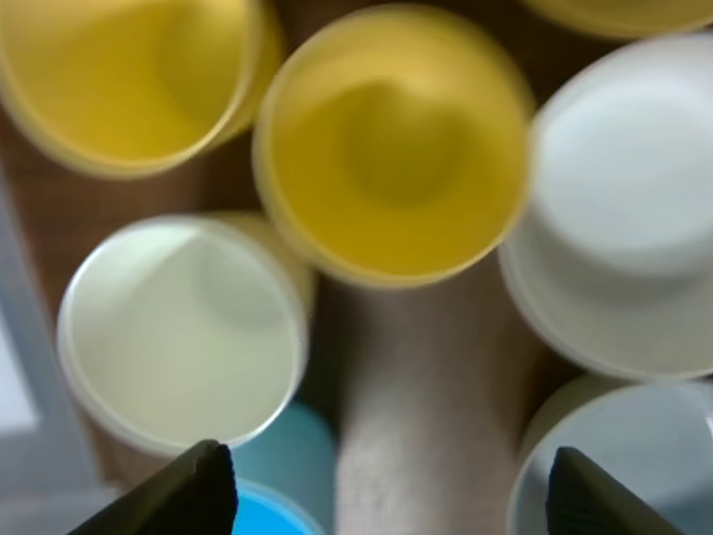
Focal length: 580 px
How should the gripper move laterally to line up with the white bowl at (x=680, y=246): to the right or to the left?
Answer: Right.
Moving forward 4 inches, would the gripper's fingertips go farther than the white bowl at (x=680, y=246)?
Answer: No.
